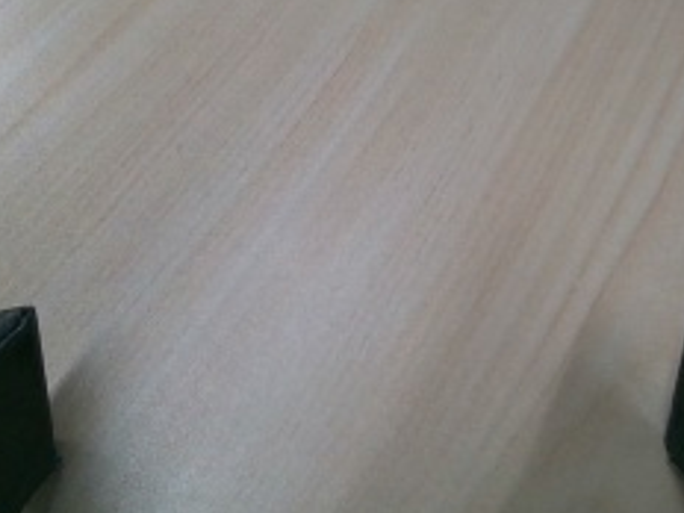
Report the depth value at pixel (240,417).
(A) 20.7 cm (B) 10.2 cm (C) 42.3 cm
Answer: (B) 10.2 cm
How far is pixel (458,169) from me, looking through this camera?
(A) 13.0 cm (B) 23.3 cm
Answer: (A) 13.0 cm
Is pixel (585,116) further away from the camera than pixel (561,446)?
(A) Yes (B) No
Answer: (A) Yes
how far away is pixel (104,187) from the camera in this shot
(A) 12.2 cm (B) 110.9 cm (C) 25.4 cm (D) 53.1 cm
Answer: (A) 12.2 cm
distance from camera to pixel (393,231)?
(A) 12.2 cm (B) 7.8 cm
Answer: (A) 12.2 cm
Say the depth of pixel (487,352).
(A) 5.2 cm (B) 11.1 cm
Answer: (B) 11.1 cm
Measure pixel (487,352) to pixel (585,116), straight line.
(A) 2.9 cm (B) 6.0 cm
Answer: (B) 6.0 cm
